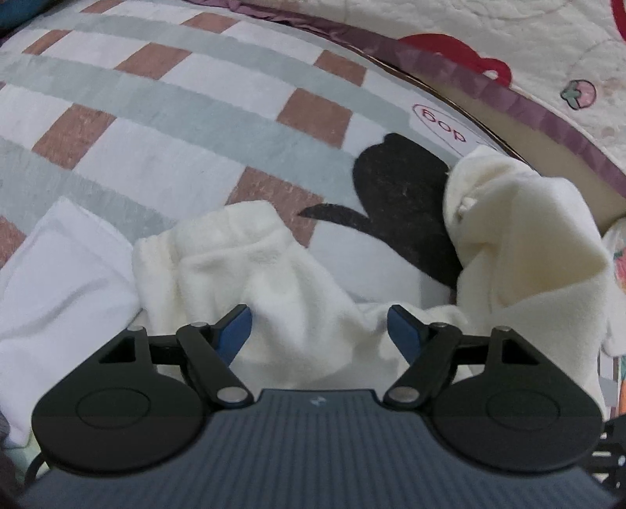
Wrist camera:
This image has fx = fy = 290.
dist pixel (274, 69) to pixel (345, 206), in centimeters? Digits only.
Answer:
19.5
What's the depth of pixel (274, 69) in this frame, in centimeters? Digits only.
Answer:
29.7
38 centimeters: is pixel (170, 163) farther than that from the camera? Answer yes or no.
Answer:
no
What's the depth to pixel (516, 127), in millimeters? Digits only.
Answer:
403
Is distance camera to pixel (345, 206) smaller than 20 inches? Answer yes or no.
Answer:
yes
